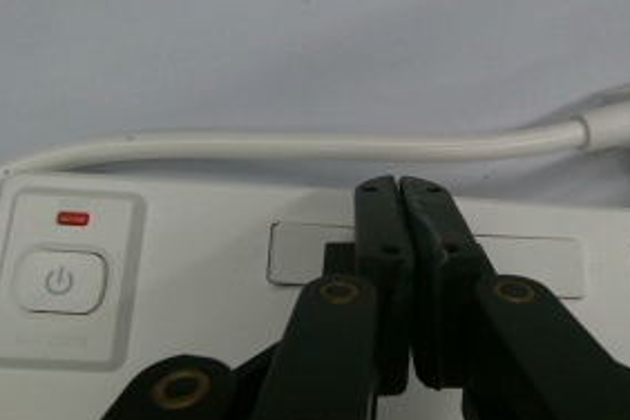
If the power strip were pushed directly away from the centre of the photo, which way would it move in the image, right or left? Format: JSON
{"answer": "left"}
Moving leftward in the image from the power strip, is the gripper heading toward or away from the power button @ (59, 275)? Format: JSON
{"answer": "toward"}
